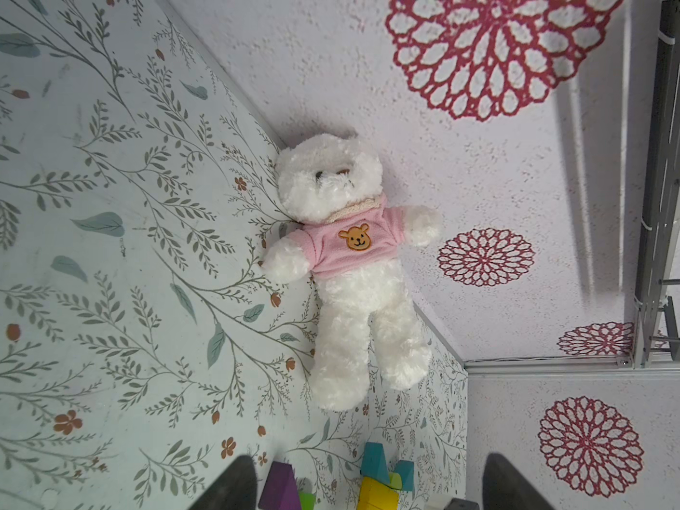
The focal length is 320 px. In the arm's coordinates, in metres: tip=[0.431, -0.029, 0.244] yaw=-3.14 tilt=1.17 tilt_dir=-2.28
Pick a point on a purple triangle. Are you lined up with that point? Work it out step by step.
Purple triangle: pixel (279, 501)
Going straight down, the gripper lands at: (81, 426)
Error right in the image ~ -0.029 m, after correcting for the viewing angle (in raw pixels, the point is right of the landing spot)
Error up in the image ~ -0.002 m
Image right, in the arm's axes = (cos(yaw), sin(yaw)) = (cos(-3.14), sin(-3.14)) = (-1.000, -0.002)
Image up, in the arm's axes = (-sin(yaw), cos(yaw)) = (0.002, -1.000)
Move = error right * image right + error up * image up = -0.029 * (-1.000, -0.002) + (-0.002) * (0.002, -1.000) = (0.029, 0.002) m
Target = tip + move = (0.431, -0.029) + (0.029, 0.002) = (0.460, -0.027) m
Length of the move = sqrt(0.029**2 + 0.002**2) = 0.029 m
Lined up (within 0.02 m)? 0.029 >= 0.02, so no
